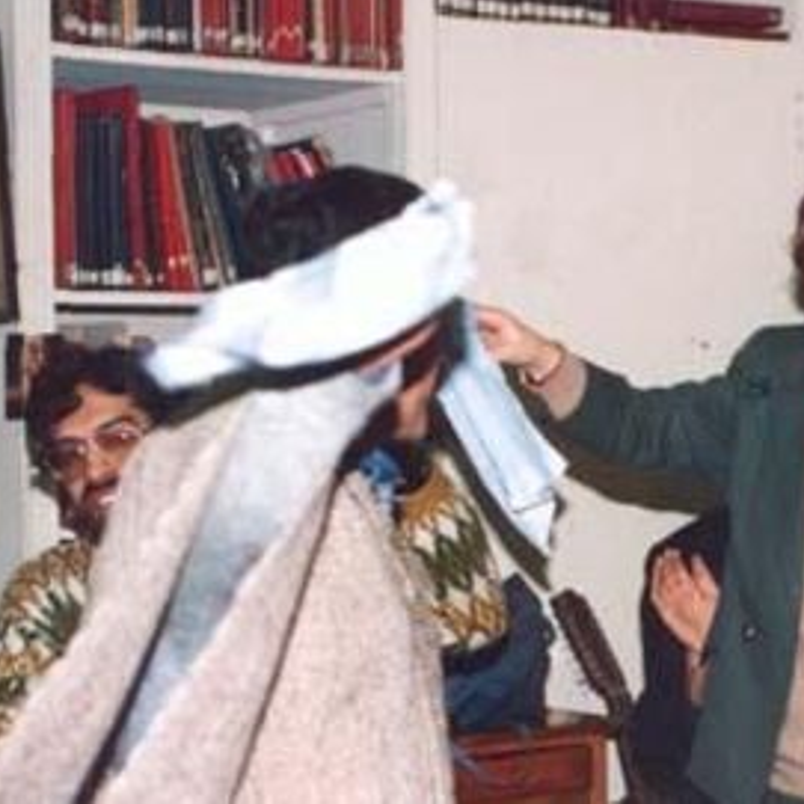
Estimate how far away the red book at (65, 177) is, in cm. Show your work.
Opposite edges: (65, 89), (65, 287)
True span ≈ 29.1 cm
Apparent span = 287 − 89 = 198 px
Focal length ≈ 2390 px
Distance from the camera = focal length × true span ÷ apparent span = 2390 × 29.1 ÷ 198 = 351.3 cm
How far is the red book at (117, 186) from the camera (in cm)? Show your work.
Opposite edges: (103, 89), (107, 283)
True span ≈ 29.3 cm
Apparent span = √((107 − 103)² + (283 − 89)²) = 194 px
Distance from the camera = focal length × true span ÷ apparent span = 2390 × 29.3 ÷ 194 = 361.0 cm
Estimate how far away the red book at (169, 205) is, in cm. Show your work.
Opposite edges: (154, 118), (182, 290)
True span ≈ 26.7 cm
Apparent span = √((182 − 154)² + (290 − 118)²) = 174 px
Distance from the camera = focal length × true span ÷ apparent span = 2390 × 26.7 ÷ 174 = 366.7 cm
